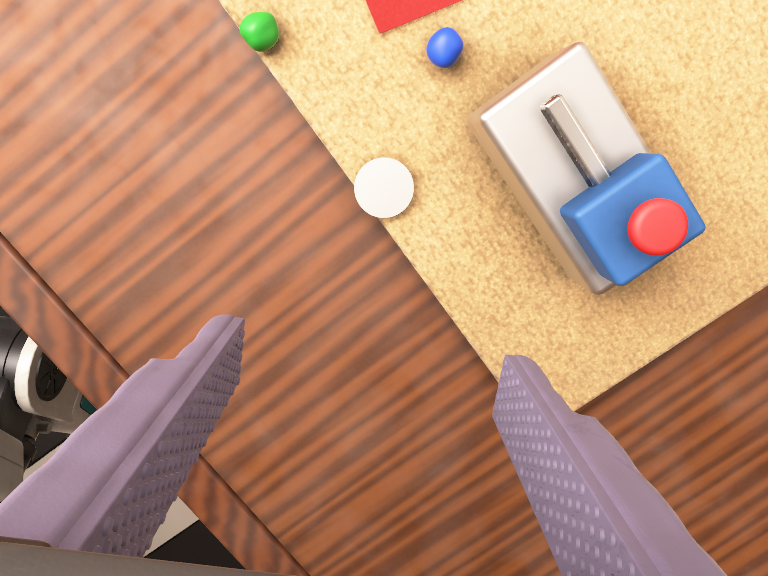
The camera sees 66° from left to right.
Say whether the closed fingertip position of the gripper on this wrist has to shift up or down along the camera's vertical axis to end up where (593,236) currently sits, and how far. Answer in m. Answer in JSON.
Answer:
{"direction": "up", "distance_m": 0.055}

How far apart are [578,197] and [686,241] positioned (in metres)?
0.060

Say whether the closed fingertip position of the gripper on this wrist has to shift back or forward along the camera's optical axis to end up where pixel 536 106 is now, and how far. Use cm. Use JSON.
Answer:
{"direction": "forward", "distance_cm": 12.0}

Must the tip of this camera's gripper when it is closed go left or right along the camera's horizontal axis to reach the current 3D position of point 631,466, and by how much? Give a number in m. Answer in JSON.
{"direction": "right", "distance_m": 0.062}

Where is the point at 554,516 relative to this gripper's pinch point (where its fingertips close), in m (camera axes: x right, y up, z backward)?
(0.045, -0.026, 0.066)

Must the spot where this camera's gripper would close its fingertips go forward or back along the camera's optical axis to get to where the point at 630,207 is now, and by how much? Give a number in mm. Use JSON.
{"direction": "forward", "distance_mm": 101}

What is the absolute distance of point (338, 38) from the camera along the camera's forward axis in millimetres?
362

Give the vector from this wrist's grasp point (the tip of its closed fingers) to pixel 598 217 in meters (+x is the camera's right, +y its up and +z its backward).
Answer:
(0.115, 0.064, -0.102)

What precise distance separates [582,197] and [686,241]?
5.8 cm

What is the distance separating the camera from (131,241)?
1.319 ft

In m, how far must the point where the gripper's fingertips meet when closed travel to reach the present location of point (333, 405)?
0.238

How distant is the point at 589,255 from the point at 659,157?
6.2 centimetres

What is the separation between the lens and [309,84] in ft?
1.206

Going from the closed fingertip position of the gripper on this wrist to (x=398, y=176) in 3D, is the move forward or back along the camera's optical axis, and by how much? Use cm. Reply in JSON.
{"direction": "forward", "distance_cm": 17.1}

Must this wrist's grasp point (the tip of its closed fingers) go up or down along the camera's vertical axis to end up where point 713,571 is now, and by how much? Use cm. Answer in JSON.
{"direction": "down", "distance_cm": 2.2}

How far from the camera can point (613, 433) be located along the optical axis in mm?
445

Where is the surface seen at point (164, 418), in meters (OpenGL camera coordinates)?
(-0.047, -0.028, -0.127)

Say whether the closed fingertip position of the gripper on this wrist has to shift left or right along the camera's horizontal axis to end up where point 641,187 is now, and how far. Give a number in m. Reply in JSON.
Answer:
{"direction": "right", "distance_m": 0.136}

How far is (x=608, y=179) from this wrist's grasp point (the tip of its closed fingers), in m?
0.189

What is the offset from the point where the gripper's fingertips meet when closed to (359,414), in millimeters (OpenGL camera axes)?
(-14, -65, -230)
